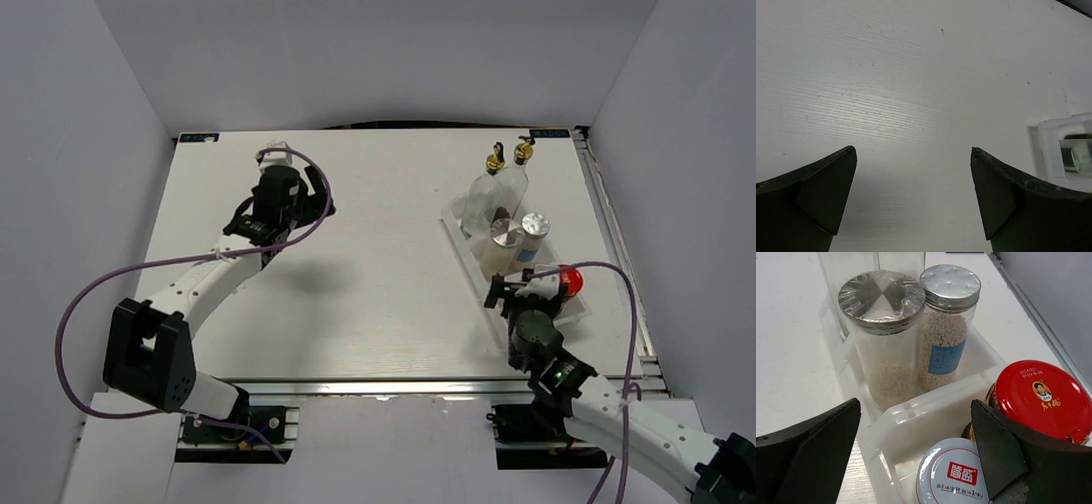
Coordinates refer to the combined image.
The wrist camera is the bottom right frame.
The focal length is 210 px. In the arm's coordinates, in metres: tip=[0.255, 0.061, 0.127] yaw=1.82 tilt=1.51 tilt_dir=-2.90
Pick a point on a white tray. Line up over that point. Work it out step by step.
White tray: pixel (929, 403)
Going straight down, the gripper lands at: (914, 446)
Error right in the image: about 0.014 m
Error up in the image: about 0.027 m
Image right, in the arm's axes = (cos(yaw), sin(yaw)) = (cos(1.82), sin(1.82)) = (-0.247, 0.969)
Image up, in the arm's axes = (-sin(yaw), cos(yaw)) = (-0.969, -0.247)
Move = error right * image right + error up * image up = 0.014 * (-0.247, 0.969) + 0.027 * (-0.969, -0.247) = (-0.030, 0.007) m
Target = tip + move = (0.255, 0.061) + (-0.030, 0.007) = (0.225, 0.068) m
Length of the move = sqrt((-0.030)^2 + 0.007^2) = 0.031 m
Lined up already (within 0.02 m)? 0.031 >= 0.02, so no
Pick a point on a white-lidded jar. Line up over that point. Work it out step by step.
White-lidded jar: pixel (952, 475)
Going straight down, the gripper lands at: (914, 446)
Error right in the image: about 0.028 m
Error up in the image: about -0.044 m
Image right, in the arm's axes = (cos(yaw), sin(yaw)) = (cos(1.82), sin(1.82)) = (-0.247, 0.969)
Image up, in the arm's axes = (-sin(yaw), cos(yaw)) = (-0.969, -0.247)
Move = error right * image right + error up * image up = 0.028 * (-0.247, 0.969) + (-0.044) * (-0.969, -0.247) = (0.036, 0.038) m
Target = tip + move = (0.255, 0.061) + (0.036, 0.038) = (0.291, 0.099) m
Length of the move = sqrt(0.036^2 + 0.038^2) = 0.052 m
Lined up already (within 0.02 m)? 0.052 >= 0.02, so no
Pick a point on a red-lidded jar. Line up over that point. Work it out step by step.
Red-lidded jar: pixel (1043, 394)
Going straight down, the gripper lands at: (914, 446)
Error right in the image: about 0.086 m
Error up in the image: about 0.000 m
Image right, in the arm's axes = (cos(yaw), sin(yaw)) = (cos(1.82), sin(1.82)) = (-0.247, 0.969)
Image up, in the arm's axes = (-sin(yaw), cos(yaw)) = (-0.969, -0.247)
Move = error right * image right + error up * image up = 0.086 * (-0.247, 0.969) + 0.000 * (-0.969, -0.247) = (-0.021, 0.083) m
Target = tip + move = (0.255, 0.061) + (-0.021, 0.083) = (0.234, 0.144) m
Length of the move = sqrt((-0.021)^2 + 0.083^2) = 0.086 m
Lined up already (within 0.02 m)? 0.086 >= 0.02, so no
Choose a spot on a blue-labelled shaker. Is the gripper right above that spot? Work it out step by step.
Blue-labelled shaker: pixel (950, 286)
Going straight down, the gripper lands at: (914, 446)
Error right in the image: about 0.028 m
Error up in the image: about 0.099 m
Image right, in the arm's axes = (cos(yaw), sin(yaw)) = (cos(1.82), sin(1.82)) = (-0.247, 0.969)
Image up, in the arm's axes = (-sin(yaw), cos(yaw)) = (-0.969, -0.247)
Move = error right * image right + error up * image up = 0.028 * (-0.247, 0.969) + 0.099 * (-0.969, -0.247) = (-0.103, 0.003) m
Target = tip + move = (0.255, 0.061) + (-0.103, 0.003) = (0.152, 0.064) m
Length of the move = sqrt((-0.103)^2 + 0.003^2) = 0.103 m
Lined up (within 0.02 m)? 0.103 >= 0.02, so no
